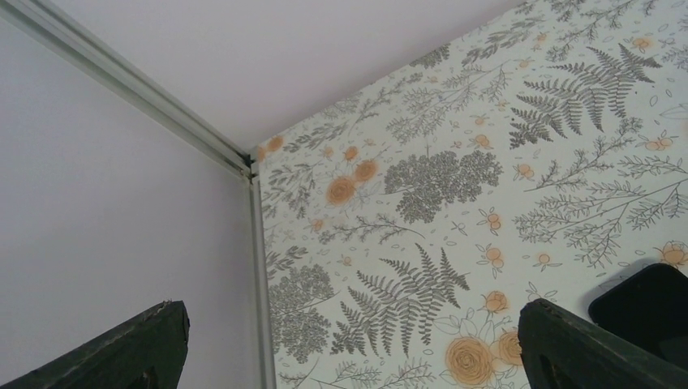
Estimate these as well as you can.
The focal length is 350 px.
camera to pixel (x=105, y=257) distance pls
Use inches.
The depth is 12.7 in.
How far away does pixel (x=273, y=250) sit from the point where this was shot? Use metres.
It's about 0.457 m away.
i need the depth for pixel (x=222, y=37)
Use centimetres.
That's 41.9 cm.
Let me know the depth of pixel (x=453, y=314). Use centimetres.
That's 32.6 cm.
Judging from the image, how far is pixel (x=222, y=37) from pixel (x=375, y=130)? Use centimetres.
21.9 cm or so.
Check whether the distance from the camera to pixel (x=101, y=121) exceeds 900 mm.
no
